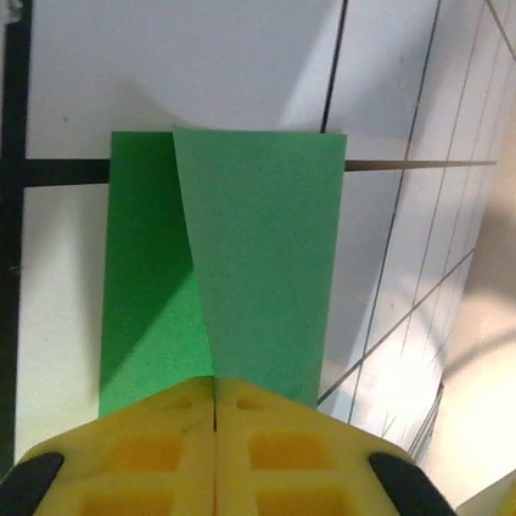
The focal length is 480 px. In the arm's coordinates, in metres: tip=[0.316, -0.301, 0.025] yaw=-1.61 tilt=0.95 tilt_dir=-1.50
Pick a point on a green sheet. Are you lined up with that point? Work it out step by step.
Green sheet: at (244, 314)
Spot straight below the gripper: (162, 377)
Gap right in the picture: about 0.031 m
Gap up in the picture: about 0.000 m
Picture right, in the arm's axes = (cos(yaw), sin(yaw)) = (cos(-1.61), sin(-1.61)) = (-0.039, -0.999)
Picture up, in the arm's axes = (-sin(yaw), cos(yaw)) = (0.999, -0.039)
Move = gap right * picture right + gap up * picture up = 0.031 * (-0.039, -0.999) + 0.000 * (0.999, -0.039) = (-0.001, -0.031) m
Target = tip + move = (0.316, -0.301) + (-0.001, -0.031) = (0.315, -0.332) m
Length of the move = sqrt((-0.001)^2 + (-0.031)^2) = 0.031 m
Lined up (within 0.02 m)? 0.031 >= 0.02, so no
